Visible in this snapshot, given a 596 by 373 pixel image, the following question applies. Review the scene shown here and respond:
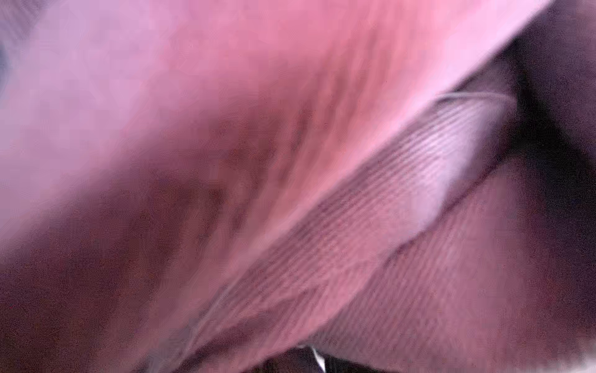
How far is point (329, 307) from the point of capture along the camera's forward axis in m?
0.068

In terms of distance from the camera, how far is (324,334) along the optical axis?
2.81 inches

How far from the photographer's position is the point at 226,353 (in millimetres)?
64

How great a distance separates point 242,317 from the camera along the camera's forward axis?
6.5 centimetres

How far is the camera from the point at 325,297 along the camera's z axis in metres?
0.070

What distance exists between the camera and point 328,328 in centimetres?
7.1
